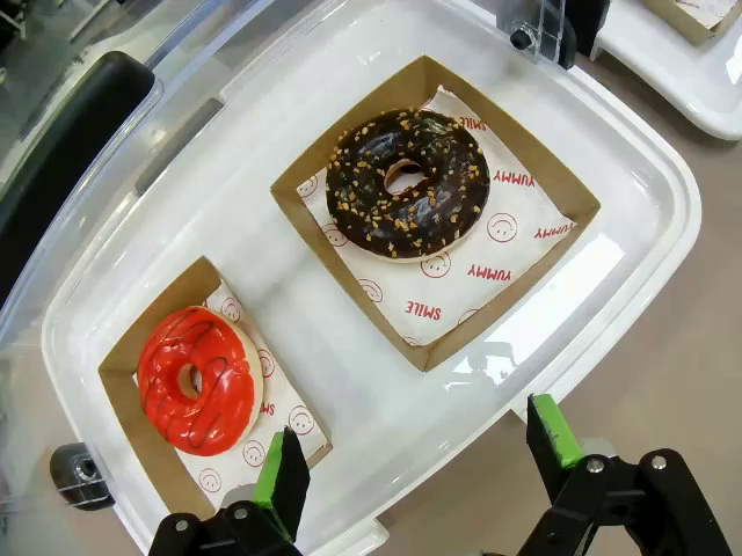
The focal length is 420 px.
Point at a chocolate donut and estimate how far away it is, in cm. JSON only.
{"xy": [415, 222], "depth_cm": 21.5}
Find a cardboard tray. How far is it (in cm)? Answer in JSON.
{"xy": [413, 86], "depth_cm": 23.8}
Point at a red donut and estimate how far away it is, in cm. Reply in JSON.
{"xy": [204, 423], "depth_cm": 23.4}
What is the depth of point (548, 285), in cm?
22.6
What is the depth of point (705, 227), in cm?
21.2
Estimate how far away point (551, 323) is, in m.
0.22
